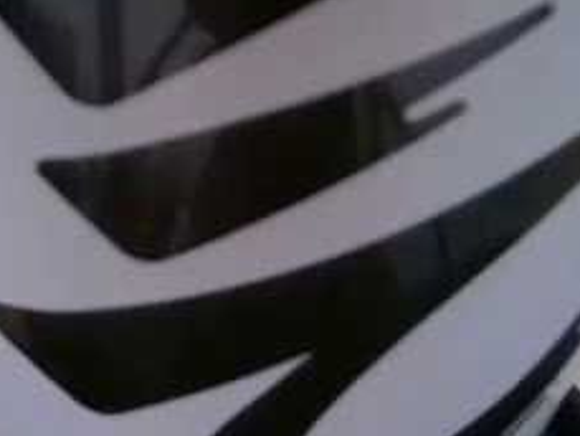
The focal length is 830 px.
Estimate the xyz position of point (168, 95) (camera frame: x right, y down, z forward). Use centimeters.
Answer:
(-0.7, -0.7, 4.9)

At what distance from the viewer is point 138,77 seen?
4.8 centimetres

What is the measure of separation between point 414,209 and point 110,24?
22mm

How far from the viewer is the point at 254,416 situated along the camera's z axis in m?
0.063

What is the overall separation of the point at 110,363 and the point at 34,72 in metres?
0.023

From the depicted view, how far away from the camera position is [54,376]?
0.201ft

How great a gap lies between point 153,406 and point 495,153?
0.030 m

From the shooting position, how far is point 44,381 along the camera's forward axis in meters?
0.062

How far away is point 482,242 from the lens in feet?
0.192

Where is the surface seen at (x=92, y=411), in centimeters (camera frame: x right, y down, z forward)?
(-1.6, 1.5, 6.3)

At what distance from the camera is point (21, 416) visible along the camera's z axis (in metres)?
0.066

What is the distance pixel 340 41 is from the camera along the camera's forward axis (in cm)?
4.8

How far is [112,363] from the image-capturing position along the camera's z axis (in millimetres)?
60

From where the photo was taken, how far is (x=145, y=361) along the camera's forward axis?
5.9 centimetres

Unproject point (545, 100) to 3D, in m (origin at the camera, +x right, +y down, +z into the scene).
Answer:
(0.015, -0.007, 0.054)

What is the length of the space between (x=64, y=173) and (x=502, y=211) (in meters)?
0.029
